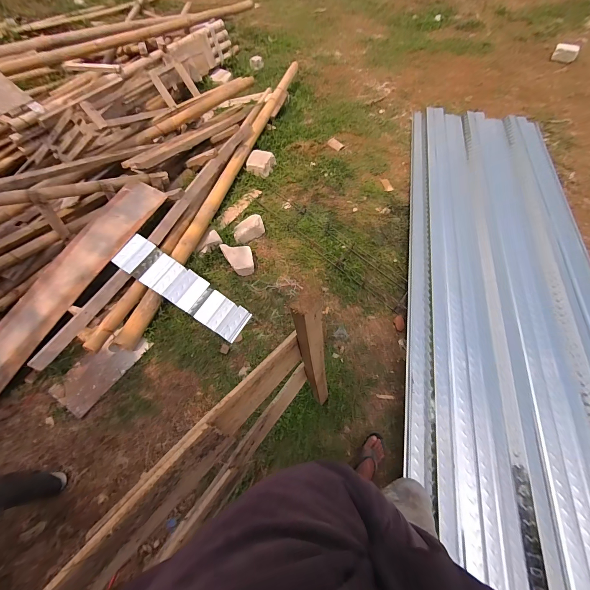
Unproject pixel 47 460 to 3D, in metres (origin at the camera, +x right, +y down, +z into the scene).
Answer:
(-1.046, 0.700, 1.215)

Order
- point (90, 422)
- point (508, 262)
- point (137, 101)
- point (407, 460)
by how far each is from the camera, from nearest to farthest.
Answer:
point (407, 460) < point (90, 422) < point (508, 262) < point (137, 101)

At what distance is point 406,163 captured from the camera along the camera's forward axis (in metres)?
2.135

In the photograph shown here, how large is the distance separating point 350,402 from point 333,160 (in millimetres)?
1701

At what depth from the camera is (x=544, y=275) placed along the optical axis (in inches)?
61.34

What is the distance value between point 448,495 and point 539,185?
2048 millimetres

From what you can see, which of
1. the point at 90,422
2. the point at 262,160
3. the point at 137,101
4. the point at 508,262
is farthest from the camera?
the point at 137,101

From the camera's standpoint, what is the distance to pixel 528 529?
993 mm

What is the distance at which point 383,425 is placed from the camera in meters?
1.301

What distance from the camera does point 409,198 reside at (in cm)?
197.2

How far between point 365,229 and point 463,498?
55.90 inches

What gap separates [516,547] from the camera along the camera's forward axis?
969mm

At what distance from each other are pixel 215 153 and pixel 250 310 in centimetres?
110.7

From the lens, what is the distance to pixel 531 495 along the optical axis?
1.047 m

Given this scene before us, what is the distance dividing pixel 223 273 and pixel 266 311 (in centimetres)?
36.3

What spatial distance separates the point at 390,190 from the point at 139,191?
160.1 cm

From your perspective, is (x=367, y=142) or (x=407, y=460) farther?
(x=367, y=142)

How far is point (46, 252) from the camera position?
62.33 inches

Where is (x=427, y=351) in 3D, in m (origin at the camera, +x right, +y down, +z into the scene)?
(0.635, 0.272, 1.382)

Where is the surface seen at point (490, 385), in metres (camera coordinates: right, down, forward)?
(0.849, 0.391, 1.251)

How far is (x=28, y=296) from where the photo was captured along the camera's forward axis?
1481 mm

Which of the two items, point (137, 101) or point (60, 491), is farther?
point (137, 101)

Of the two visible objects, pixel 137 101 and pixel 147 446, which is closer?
pixel 147 446
